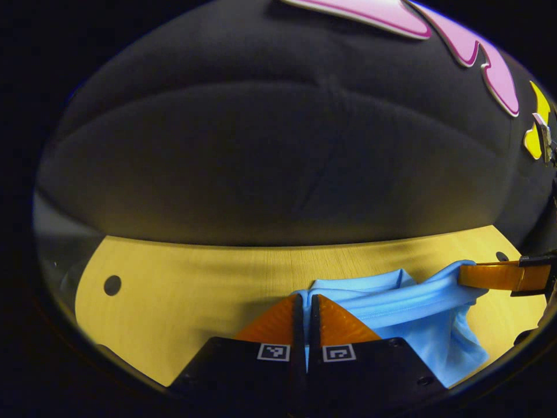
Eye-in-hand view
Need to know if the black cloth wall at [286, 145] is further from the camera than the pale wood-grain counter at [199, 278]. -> no
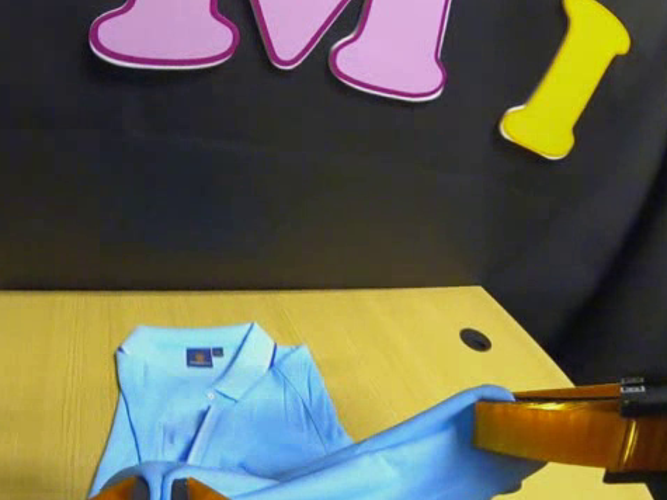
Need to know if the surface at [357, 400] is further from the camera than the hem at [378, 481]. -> yes
